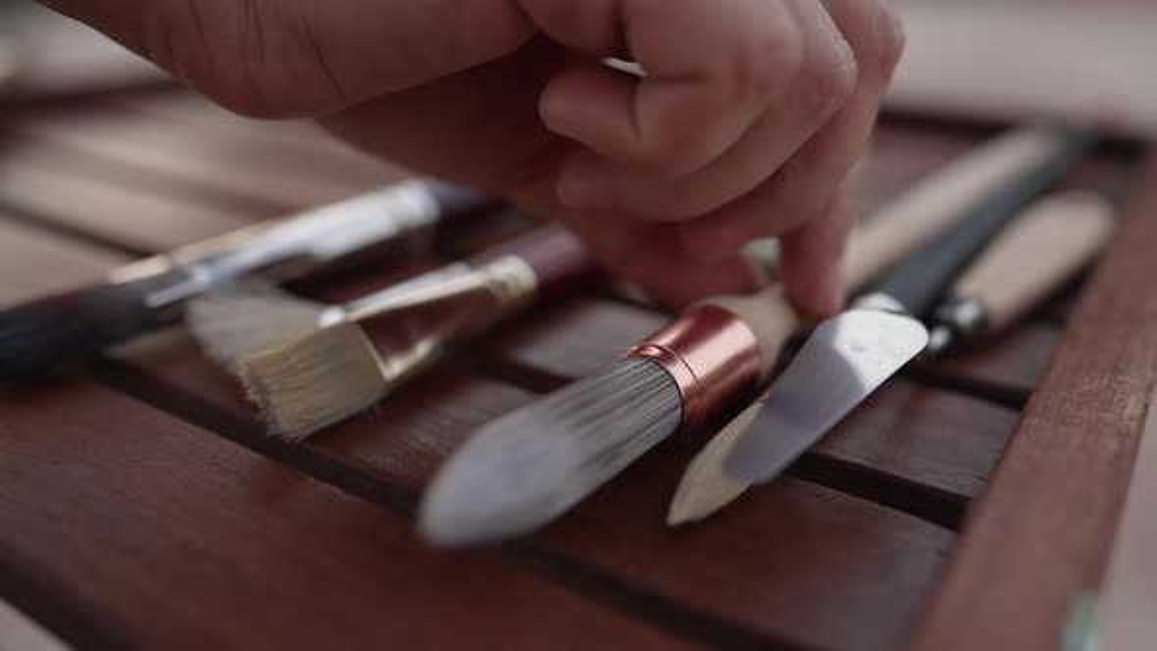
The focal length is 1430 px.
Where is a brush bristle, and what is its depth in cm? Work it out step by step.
Position in the image: (550, 455)
Edge pixels: (420, 530), (673, 381)
Apparent size = √((673 - 420)² + (530 - 381)²) = 294 px
Physical size ≈ 5.1 cm
Depth = focal length × physical size / apparent size = 1430 × 5.1 / 294 = 24.8 cm
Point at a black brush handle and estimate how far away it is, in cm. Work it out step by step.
Position in the image: (977, 230)
Edge pixels: (895, 300), (1091, 132)
Apparent size = √((1091 - 895)² + (300 - 132)²) = 258 px
Physical size ≈ 6.6 cm
Depth = focal length × physical size / apparent size = 1430 × 6.6 / 258 = 36.6 cm
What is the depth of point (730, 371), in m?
0.291
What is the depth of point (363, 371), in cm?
29.6
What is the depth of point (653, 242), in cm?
33.9
